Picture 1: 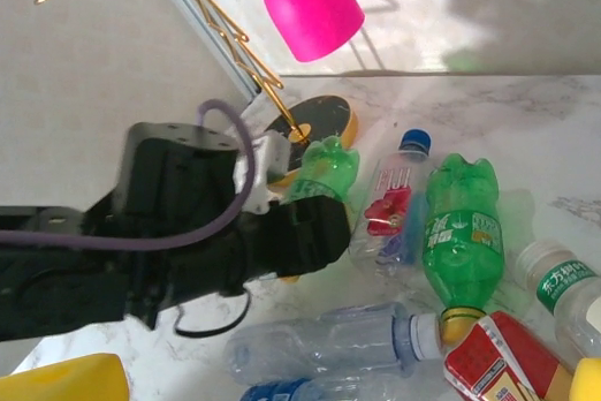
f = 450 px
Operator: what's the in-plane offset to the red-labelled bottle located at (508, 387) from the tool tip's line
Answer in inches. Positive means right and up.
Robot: [+3.5, -5.0]
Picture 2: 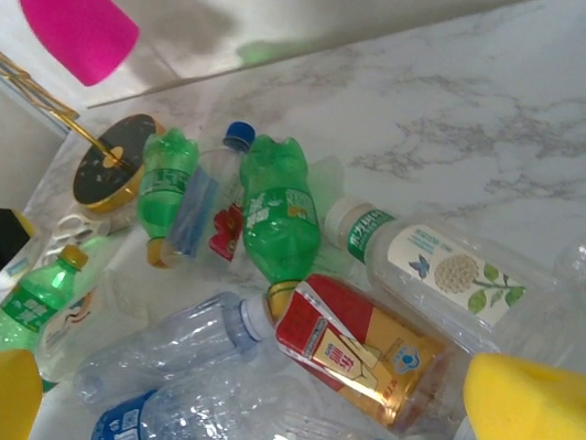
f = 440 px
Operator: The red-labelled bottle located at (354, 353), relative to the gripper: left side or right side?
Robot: right
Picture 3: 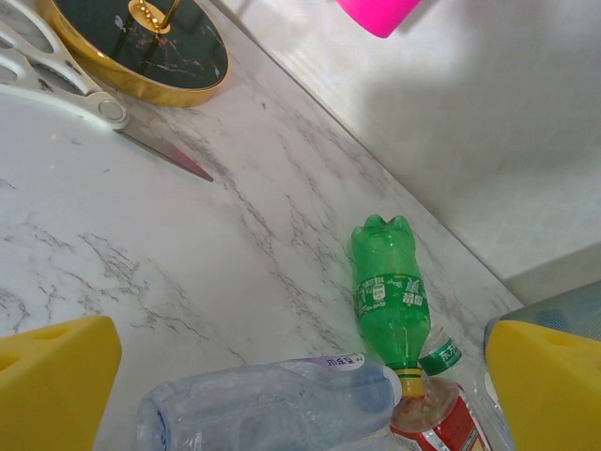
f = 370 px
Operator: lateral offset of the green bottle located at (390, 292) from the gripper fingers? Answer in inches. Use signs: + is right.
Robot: +2.8
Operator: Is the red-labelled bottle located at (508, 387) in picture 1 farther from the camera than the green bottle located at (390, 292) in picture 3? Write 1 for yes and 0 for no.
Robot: 0
